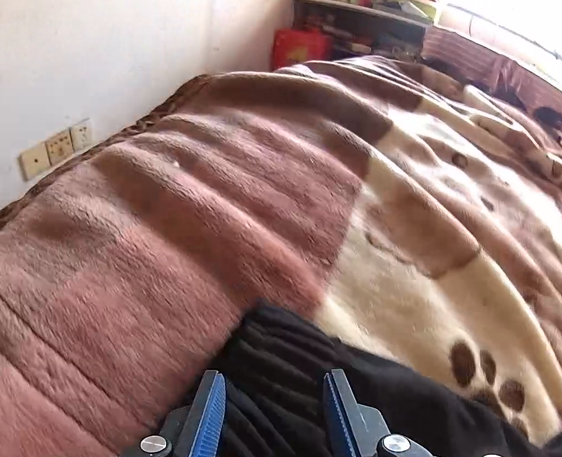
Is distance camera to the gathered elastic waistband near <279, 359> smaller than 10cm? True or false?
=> False.
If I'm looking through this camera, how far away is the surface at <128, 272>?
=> 21.2cm.
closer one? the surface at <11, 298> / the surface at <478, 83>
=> The surface at <11, 298>.
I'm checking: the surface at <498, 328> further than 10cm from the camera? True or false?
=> True.
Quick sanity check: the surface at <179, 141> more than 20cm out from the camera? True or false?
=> True.
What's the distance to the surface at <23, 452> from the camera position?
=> 10.4cm.
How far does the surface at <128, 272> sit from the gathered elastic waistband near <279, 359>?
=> 12.2cm.
